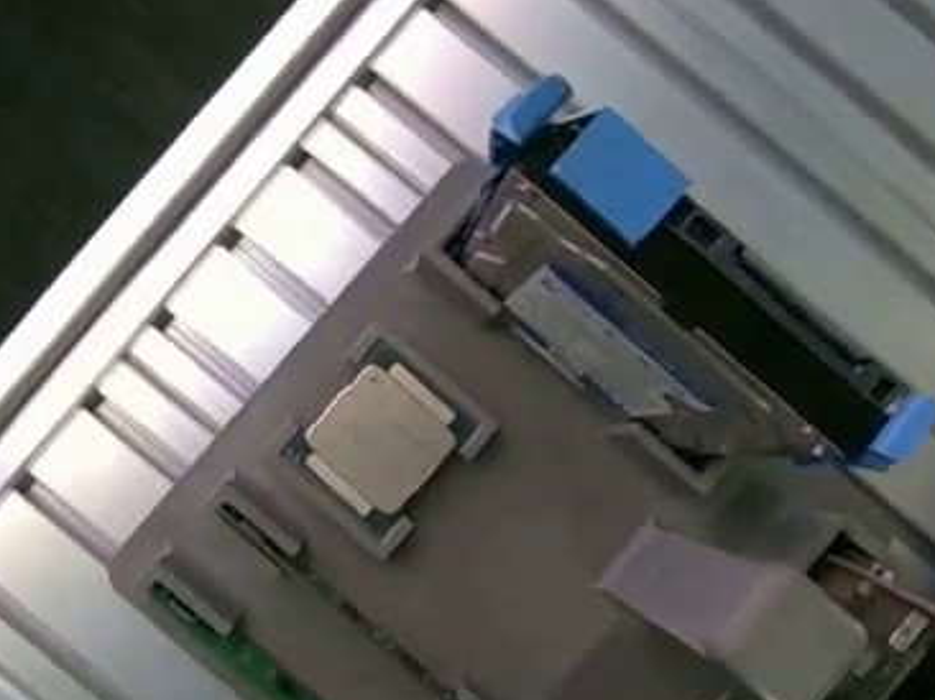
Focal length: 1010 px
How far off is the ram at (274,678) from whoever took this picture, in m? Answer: 0.356 m
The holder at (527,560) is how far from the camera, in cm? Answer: 37.2 cm
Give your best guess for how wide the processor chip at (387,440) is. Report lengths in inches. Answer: 1.7 in
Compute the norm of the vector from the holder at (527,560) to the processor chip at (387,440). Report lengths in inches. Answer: 2.7 in
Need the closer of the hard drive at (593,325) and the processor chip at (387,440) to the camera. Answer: the hard drive
